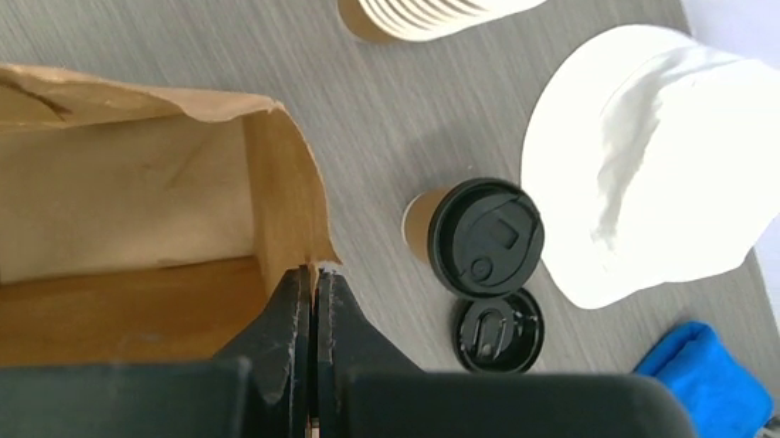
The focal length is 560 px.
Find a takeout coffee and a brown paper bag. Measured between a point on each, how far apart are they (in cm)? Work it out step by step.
Takeout coffee: pixel (481, 240), depth: about 38.1 cm
Brown paper bag: pixel (87, 204), depth: about 39.2 cm
Difference in the image plane: about 27.7 cm
Depth difference = 39.2 - 38.1 = 1.1 cm
Straight-line distance = sqrt(difference in the image plane^2 + depth difference^2) = sqrt(27.7^2 + 1.1^2) = 27.7 cm
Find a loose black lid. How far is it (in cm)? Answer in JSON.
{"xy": [497, 335], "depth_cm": 50.5}
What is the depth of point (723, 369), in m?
0.544
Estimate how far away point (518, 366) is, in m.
0.497
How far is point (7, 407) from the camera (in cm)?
3.3
